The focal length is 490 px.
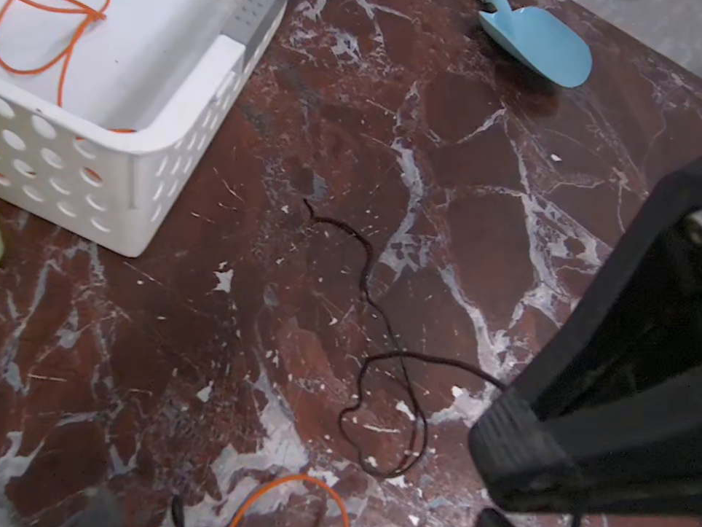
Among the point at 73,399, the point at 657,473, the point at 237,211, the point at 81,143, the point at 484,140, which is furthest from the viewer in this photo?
the point at 484,140

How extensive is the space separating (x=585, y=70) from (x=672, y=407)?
354mm

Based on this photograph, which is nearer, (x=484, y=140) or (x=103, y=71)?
(x=103, y=71)

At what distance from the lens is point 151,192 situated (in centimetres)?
17.9

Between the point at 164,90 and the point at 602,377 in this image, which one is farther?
the point at 164,90

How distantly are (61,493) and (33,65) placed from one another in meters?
0.198

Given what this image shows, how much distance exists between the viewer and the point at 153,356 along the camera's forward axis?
19.8cm

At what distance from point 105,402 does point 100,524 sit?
0.106m

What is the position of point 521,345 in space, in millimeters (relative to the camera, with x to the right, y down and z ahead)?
(86, 40, 267)

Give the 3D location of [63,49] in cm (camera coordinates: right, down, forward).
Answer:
(-15.7, -10.9, 24.8)

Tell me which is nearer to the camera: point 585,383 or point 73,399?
point 585,383

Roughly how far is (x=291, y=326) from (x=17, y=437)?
11.6 centimetres

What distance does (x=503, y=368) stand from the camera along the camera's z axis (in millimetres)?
257

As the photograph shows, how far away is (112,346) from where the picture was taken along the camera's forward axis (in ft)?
0.633

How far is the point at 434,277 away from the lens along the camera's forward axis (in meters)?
0.268

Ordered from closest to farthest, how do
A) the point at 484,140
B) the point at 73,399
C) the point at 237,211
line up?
1. the point at 73,399
2. the point at 237,211
3. the point at 484,140

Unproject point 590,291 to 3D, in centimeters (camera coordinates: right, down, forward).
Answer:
(5.3, 0.6, 11.8)

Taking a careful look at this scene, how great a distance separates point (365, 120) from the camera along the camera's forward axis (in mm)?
306

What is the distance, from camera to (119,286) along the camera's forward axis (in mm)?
205

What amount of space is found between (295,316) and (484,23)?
27.9 cm

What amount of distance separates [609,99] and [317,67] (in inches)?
9.39

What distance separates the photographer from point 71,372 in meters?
0.183

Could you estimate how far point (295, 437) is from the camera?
20.4cm
